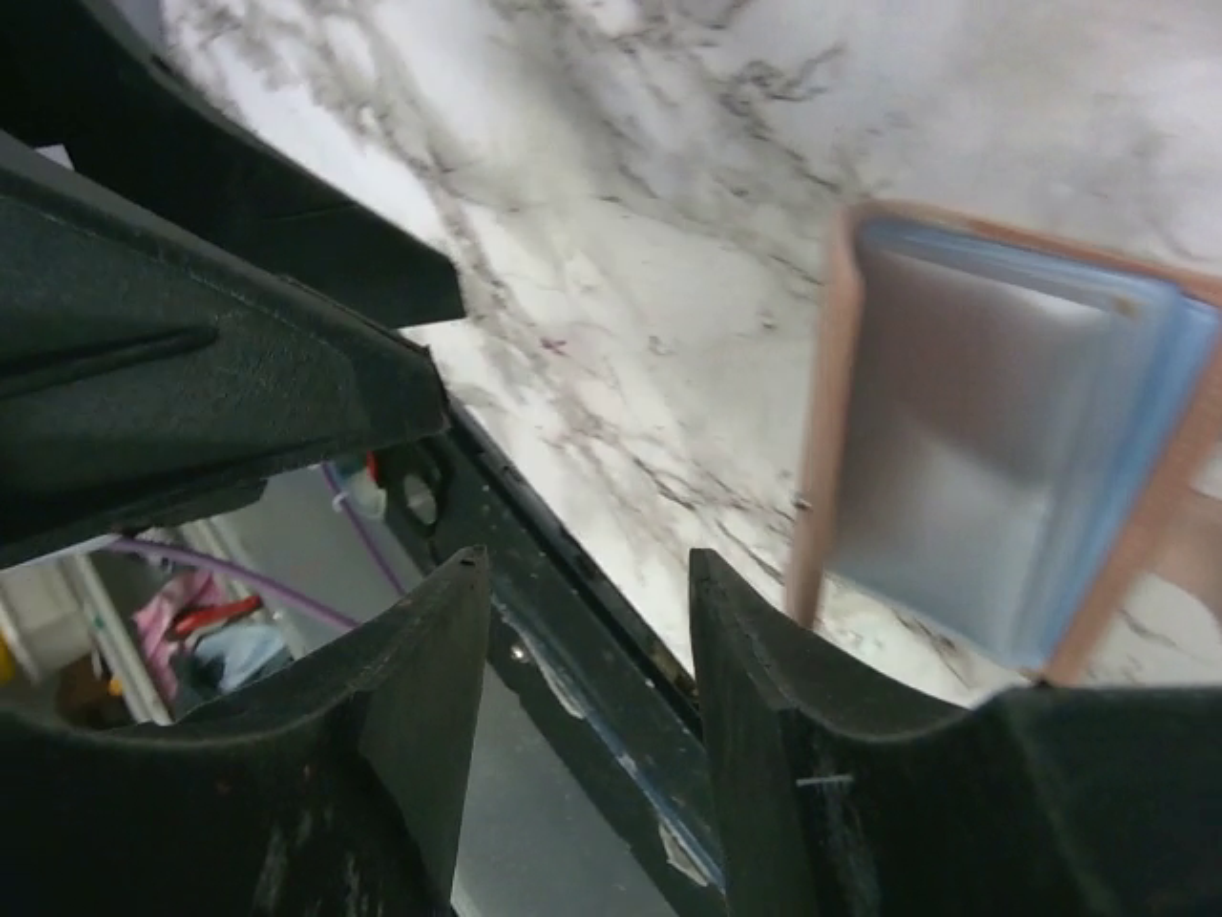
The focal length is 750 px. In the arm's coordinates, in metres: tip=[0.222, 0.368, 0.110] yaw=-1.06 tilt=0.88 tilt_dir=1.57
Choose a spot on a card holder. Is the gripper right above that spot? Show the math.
Card holder: at (1003, 505)
Going straight down, the gripper lands at: (842, 421)
Offset right in the image ≈ 0.045 m
Offset up in the image ≈ -0.010 m
Image right, in the arm's axes = (cos(yaw), sin(yaw)) = (cos(-1.06), sin(-1.06)) = (0.489, -0.872)
Image up, in the arm's axes = (-sin(yaw), cos(yaw)) = (0.872, 0.489)
Move = offset right · image right + offset up · image up = 0.045 · (0.489, -0.872) + (-0.010) · (0.872, 0.489) = (0.013, -0.044) m
Goal = tip + move = (0.222, 0.368) + (0.013, -0.044) = (0.235, 0.324) m
Length of the move = √(0.013² + (-0.044)²) = 0.046 m
Lined up (within 0.02 m)? 0.046 ≥ 0.02, so no
